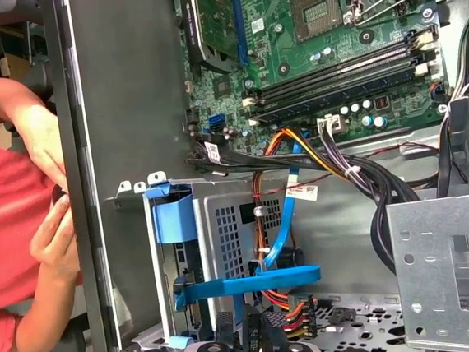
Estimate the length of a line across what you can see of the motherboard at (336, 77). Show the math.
Physical size: about 25.3 cm
Endpoints: (186, 77), (445, 77)
Size in pixels = 445 - 186 = 259 px
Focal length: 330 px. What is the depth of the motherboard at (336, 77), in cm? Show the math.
Distance from the camera = focal length * physical size / size in pixels = 330 * 25.3 / 259 = 32.2 cm
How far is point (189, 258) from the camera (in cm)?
21.7
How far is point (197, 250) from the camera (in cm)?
22.2
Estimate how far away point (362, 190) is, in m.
0.222
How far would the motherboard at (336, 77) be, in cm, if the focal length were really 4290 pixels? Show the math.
Distance from the camera = focal length * physical size / size in pixels = 4290 * 25.3 / 259 = 419.1 cm
